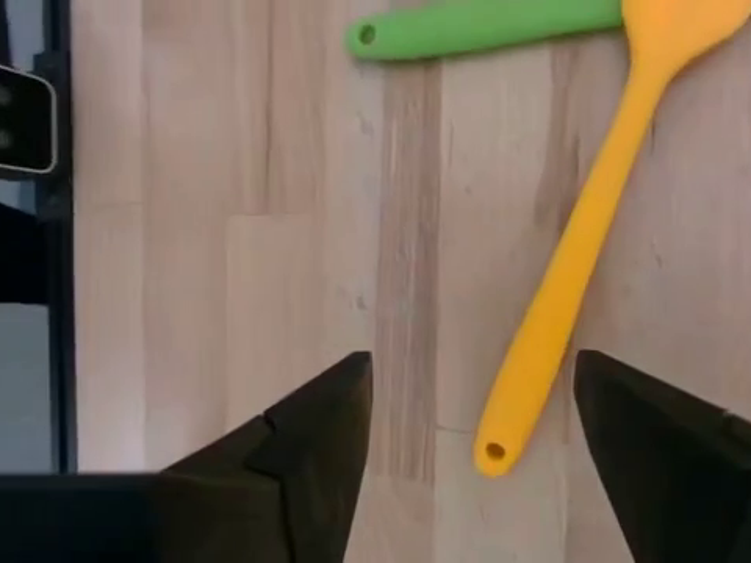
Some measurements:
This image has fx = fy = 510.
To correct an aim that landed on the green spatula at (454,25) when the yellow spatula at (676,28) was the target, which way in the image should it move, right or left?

right

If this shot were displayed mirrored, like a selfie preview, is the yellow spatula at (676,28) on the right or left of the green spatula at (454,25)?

left

